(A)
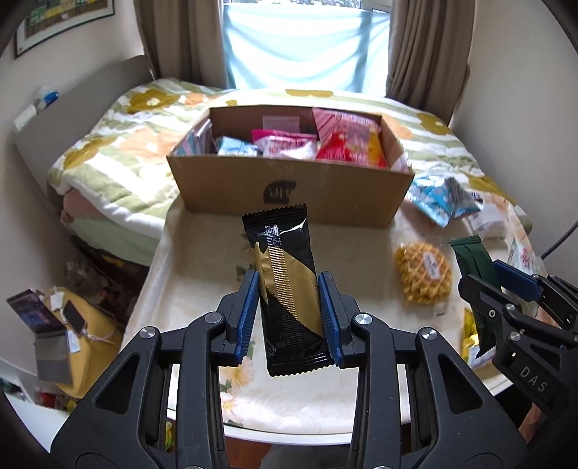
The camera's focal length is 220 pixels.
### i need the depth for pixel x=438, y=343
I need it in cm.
5.6

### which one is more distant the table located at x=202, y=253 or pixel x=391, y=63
pixel x=391, y=63

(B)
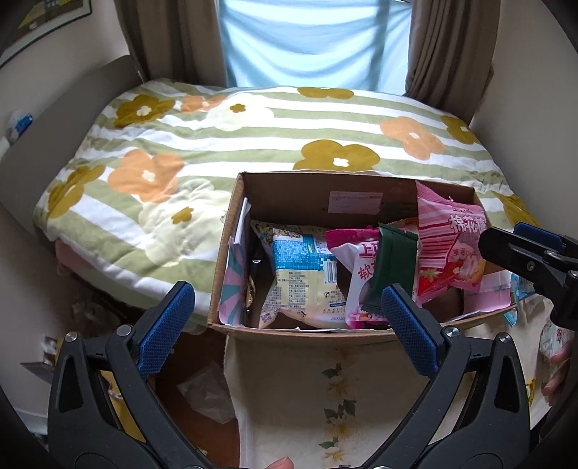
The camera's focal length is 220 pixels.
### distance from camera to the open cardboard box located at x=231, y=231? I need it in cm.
20.3

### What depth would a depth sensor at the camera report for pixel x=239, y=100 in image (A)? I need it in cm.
99.8

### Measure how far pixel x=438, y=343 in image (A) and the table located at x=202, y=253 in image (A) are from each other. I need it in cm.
28.2

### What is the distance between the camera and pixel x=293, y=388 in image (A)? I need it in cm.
17.9

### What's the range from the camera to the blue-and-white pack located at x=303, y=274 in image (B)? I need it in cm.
21.5

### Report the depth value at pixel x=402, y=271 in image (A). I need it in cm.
24.8

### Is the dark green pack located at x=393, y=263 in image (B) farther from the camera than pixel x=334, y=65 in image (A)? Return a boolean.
false

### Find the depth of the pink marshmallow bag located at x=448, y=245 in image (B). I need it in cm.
18.0

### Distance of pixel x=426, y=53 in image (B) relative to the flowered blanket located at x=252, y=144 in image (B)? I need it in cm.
109.2

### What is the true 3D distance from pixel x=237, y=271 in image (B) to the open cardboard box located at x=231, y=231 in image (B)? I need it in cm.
4.4

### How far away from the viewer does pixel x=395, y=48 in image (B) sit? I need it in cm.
92.9

